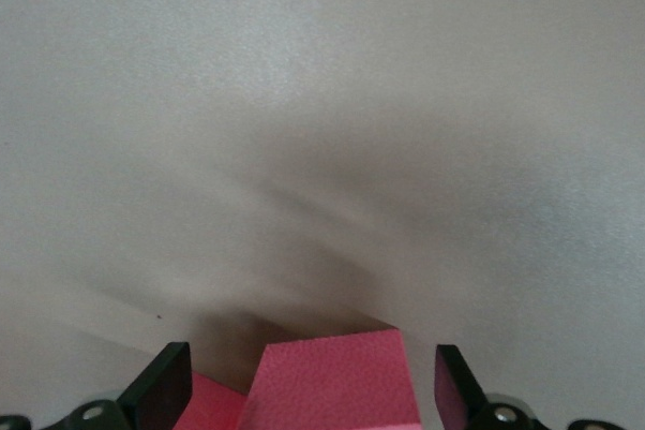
Straight-line range from the fingertips to the red block at (336, 387): 1.9 centimeters.
